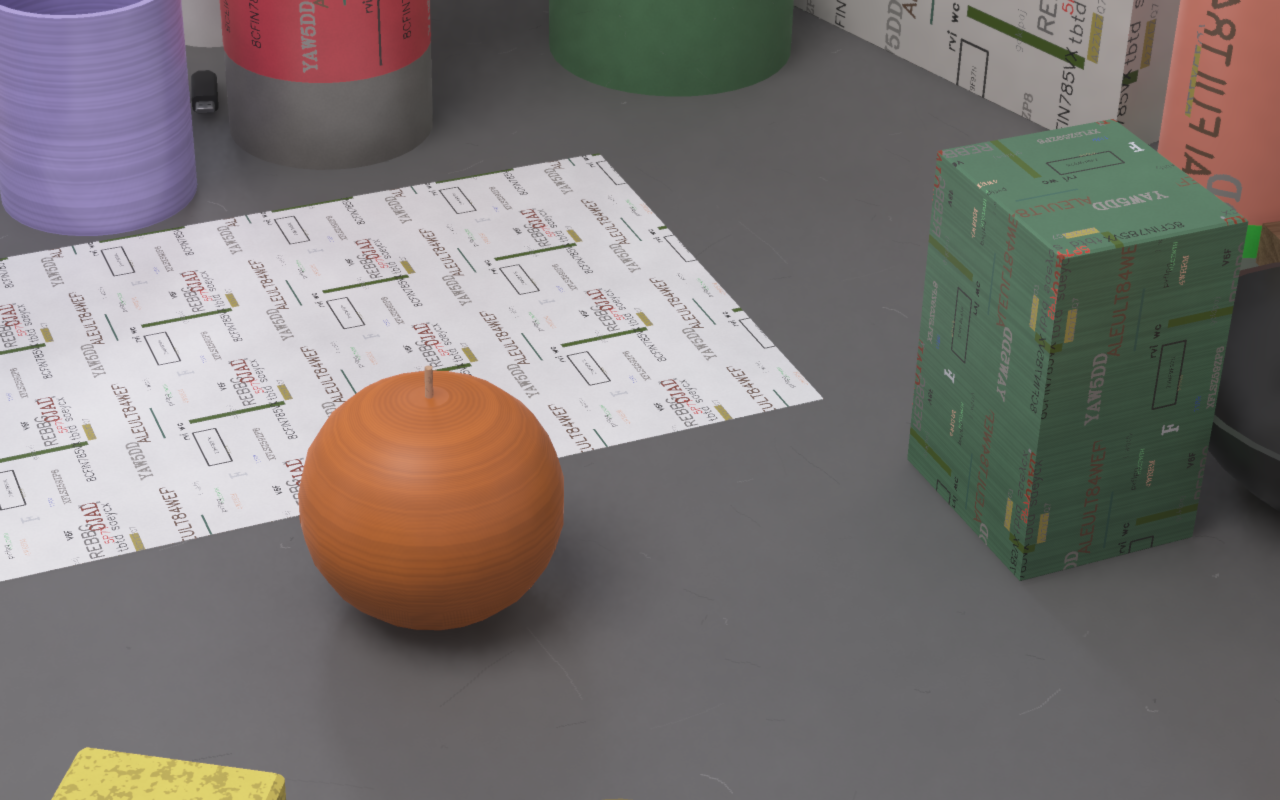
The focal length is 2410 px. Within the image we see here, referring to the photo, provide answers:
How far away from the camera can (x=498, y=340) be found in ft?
2.948

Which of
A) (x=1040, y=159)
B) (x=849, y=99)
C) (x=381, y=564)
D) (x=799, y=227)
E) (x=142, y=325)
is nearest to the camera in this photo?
(x=381, y=564)

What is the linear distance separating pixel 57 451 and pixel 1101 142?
1.207 ft

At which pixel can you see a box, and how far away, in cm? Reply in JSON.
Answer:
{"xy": [1071, 343], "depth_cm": 73.3}

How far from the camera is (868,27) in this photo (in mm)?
1130

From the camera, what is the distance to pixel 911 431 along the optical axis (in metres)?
0.829

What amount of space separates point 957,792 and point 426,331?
0.999ft

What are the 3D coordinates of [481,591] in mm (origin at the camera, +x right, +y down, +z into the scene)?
(-47, 57, 719)

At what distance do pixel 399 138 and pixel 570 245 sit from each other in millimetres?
107

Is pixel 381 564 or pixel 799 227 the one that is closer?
pixel 381 564

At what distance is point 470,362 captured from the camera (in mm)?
885

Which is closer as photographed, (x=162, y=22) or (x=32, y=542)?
(x=32, y=542)

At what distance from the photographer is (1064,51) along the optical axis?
1.036m

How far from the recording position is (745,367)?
88.6 cm

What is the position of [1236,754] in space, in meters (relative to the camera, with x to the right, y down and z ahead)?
(0.176, 0.104, 0.710)

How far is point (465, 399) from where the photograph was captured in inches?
28.57

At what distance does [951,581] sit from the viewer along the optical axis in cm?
77.8

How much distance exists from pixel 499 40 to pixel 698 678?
1.559ft
